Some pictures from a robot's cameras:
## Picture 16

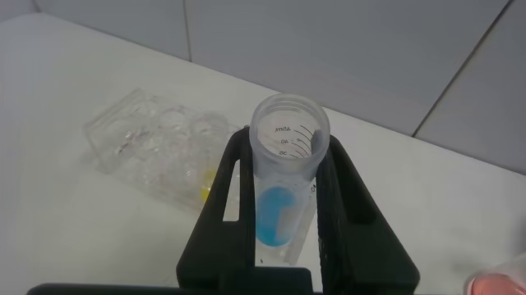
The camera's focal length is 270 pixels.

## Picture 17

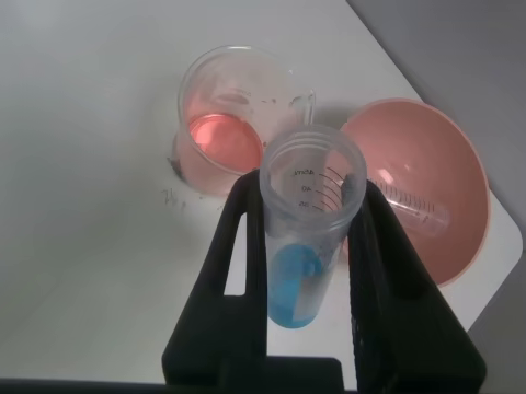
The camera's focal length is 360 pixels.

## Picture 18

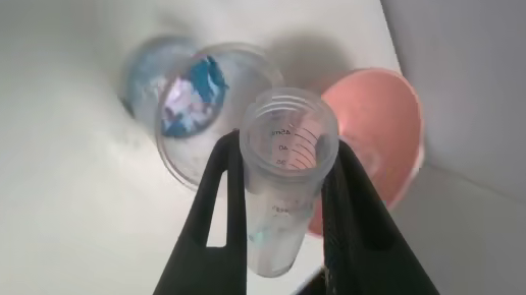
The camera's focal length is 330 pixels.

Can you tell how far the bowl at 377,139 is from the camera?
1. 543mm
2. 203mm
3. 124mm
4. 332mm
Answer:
4
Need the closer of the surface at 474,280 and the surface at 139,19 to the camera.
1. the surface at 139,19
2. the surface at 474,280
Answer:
1
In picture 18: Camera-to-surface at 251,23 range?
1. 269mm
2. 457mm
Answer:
1
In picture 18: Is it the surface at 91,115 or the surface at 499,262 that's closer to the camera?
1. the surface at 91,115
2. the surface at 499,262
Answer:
1
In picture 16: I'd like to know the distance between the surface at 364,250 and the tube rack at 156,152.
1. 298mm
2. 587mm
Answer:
1
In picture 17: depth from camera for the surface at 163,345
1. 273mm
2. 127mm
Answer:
1
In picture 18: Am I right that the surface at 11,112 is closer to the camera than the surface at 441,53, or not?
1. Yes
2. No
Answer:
1
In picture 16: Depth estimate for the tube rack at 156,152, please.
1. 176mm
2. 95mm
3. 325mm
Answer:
3
